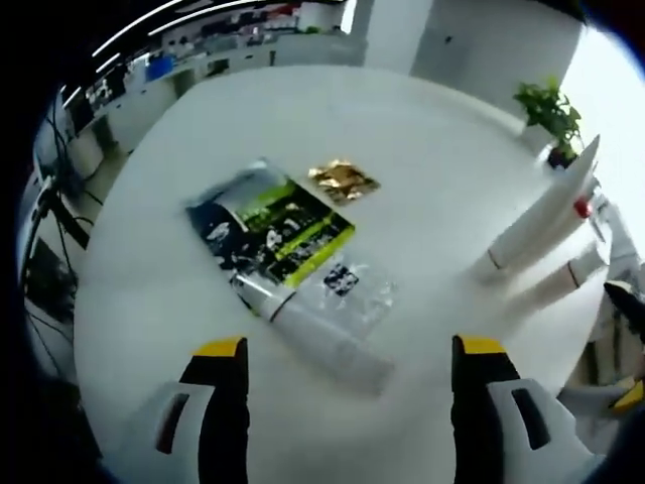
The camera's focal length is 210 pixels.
Relative to the camera, is pixel (273, 372) farther off than the small gold foil packet located at (342, 180)? Yes or no?
No
Relative to the camera, is pixel (501, 231) farther off than the white tabletop located at (433, 150)? Yes or no?
No
Relative to the camera, is pixel (355, 136) farther off than pixel (494, 137)? Yes or no?
No
Relative to the camera, is pixel (283, 220) farther off than pixel (248, 260)? Yes or no?
Yes
Checking: how far is pixel (225, 258) from my camera right now? Use inches.
6.5 in
What is the true 3D distance from the small gold foil packet located at (342, 180) to the white tabletop located at (433, 150)? Use inches.
7.7 in
Based on this photo, what's the distance between pixel (273, 372) and pixel (225, 258)? Use inches.
4.0 in
